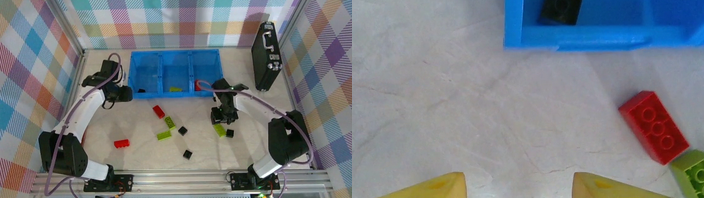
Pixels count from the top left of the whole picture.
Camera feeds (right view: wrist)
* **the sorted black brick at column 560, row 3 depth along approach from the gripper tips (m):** 0.16
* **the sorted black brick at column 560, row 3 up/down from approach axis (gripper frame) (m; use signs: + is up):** 0.05
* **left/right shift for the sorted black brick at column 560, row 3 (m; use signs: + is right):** 0.04
